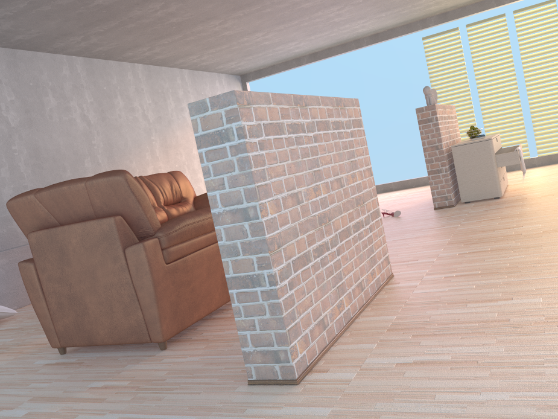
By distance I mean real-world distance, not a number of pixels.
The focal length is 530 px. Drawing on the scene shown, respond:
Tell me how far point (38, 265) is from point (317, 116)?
165 cm

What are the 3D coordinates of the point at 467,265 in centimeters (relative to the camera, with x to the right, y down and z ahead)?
(107, 32, 304)

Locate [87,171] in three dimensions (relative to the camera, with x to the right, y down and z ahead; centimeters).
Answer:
(-215, -43, 601)

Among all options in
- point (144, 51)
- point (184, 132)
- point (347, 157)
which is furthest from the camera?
point (184, 132)

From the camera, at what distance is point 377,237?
300 cm

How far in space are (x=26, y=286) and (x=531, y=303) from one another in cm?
250

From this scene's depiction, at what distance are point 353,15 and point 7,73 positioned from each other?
4.15 metres

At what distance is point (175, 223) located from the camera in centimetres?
273

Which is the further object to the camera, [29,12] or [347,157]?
[29,12]

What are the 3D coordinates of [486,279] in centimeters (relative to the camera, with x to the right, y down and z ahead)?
(105, 35, 270)

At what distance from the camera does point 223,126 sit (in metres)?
1.86

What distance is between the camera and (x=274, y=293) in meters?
1.89

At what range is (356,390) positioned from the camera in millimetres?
1760

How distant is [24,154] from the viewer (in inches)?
209

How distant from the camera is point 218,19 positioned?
5837mm

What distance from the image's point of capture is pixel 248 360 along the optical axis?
1.98 m

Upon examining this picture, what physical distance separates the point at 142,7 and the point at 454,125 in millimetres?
3713

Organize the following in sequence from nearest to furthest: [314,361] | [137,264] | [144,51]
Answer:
[314,361] → [137,264] → [144,51]

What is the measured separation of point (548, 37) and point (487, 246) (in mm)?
5293

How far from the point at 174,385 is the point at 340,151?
134 centimetres

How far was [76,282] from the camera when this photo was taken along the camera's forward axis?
2.74m

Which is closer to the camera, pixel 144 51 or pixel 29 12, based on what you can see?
pixel 29 12

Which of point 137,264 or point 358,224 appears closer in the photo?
point 137,264
